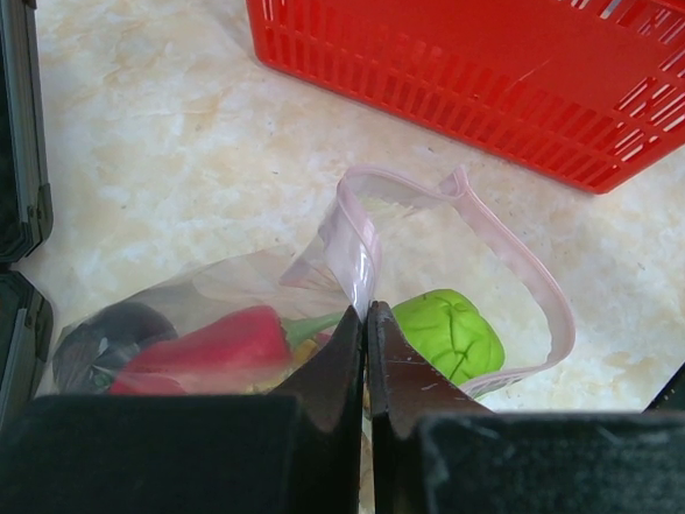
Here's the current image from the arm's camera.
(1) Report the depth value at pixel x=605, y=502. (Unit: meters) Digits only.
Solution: 0.029
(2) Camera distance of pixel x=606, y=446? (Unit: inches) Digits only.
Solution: 1.2
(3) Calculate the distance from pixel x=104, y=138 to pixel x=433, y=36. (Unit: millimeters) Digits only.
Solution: 294
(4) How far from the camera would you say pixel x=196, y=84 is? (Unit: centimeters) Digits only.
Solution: 48.7
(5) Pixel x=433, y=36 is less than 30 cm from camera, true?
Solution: no
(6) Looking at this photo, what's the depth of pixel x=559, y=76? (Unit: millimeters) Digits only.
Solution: 378
